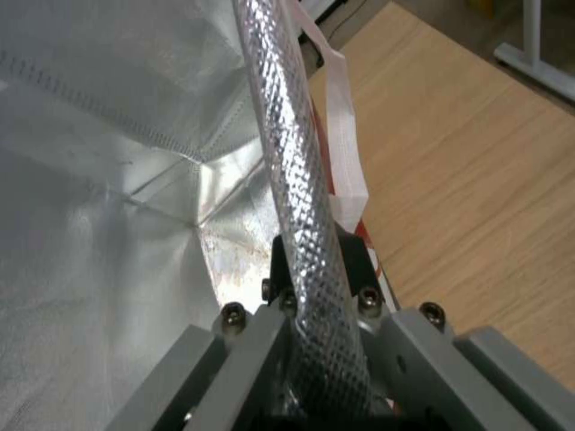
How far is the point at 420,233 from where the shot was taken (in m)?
0.340

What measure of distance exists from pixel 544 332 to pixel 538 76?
1.259 m

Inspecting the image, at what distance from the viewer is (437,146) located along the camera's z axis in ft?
1.245

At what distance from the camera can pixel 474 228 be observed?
0.305 metres

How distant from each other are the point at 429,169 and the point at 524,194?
10.3cm

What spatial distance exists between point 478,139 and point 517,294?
0.154m

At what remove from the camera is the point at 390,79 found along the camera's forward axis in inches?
19.70

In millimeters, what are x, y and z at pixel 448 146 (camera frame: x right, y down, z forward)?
(205, -71, 370)

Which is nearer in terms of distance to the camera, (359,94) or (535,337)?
(535,337)

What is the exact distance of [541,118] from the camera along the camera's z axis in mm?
316

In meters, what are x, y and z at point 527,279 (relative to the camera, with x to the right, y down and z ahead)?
(0.215, 0.041, 0.259)

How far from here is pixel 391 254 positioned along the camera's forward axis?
13.81 inches

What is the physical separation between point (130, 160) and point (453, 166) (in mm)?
352

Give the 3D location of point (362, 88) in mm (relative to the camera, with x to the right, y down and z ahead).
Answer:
(137, -183, 538)

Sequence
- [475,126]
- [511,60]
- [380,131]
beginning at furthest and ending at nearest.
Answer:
1. [511,60]
2. [380,131]
3. [475,126]

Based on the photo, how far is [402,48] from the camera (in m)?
0.520

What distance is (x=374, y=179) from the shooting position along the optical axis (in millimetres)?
420

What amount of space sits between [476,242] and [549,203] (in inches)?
2.64

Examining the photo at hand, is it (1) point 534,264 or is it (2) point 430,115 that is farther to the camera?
(2) point 430,115

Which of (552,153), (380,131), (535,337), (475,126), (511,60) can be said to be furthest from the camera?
(511,60)

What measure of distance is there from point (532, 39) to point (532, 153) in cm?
112.0

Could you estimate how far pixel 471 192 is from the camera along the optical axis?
0.325 metres
